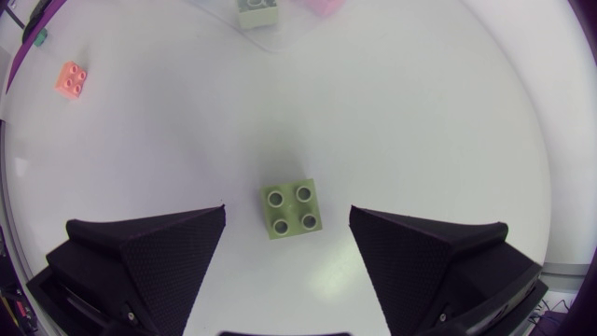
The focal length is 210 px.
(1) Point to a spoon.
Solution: Spoon not found.
(2) Along the viewing direction, how far away is the olive-green brick at [291, 210] in centimetres?
Solution: 11.7
